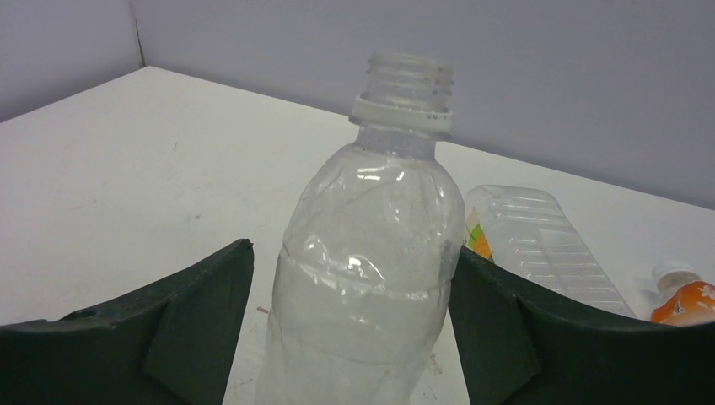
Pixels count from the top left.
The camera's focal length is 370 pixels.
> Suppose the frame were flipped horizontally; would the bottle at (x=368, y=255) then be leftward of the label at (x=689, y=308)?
No
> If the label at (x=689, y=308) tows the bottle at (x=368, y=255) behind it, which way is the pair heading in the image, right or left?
Right
